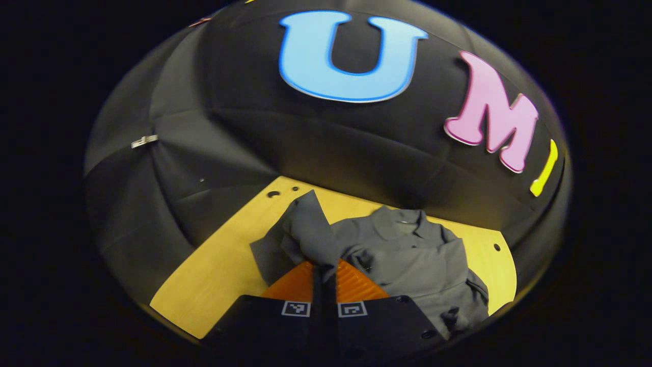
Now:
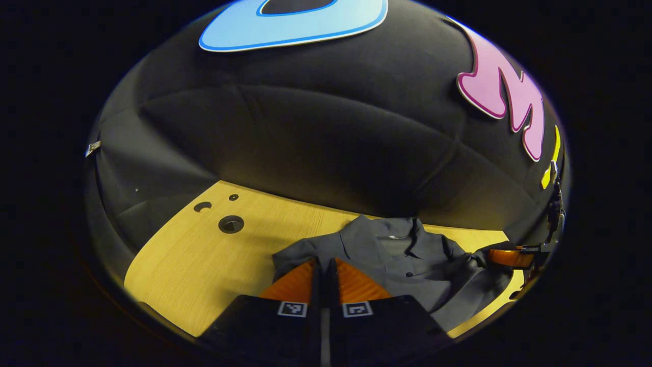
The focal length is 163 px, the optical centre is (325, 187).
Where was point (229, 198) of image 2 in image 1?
[292, 189]
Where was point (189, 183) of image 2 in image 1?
[252, 177]
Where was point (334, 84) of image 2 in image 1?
[375, 129]
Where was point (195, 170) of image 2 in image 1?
[262, 167]
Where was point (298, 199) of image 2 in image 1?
[341, 192]
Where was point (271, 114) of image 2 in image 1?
[336, 140]
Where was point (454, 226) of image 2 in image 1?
[452, 220]
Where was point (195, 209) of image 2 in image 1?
[268, 196]
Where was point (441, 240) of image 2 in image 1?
[439, 228]
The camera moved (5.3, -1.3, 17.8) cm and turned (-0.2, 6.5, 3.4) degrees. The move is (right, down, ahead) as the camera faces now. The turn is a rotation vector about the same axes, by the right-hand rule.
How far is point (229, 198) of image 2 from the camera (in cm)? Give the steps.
In image 1: (292, 189)
Lens distortion: too large to triangulate
Depth ≈ 31.9 cm
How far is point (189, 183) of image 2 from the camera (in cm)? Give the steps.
In image 1: (252, 177)
Lens distortion: too large to triangulate
Depth ≈ 33.1 cm
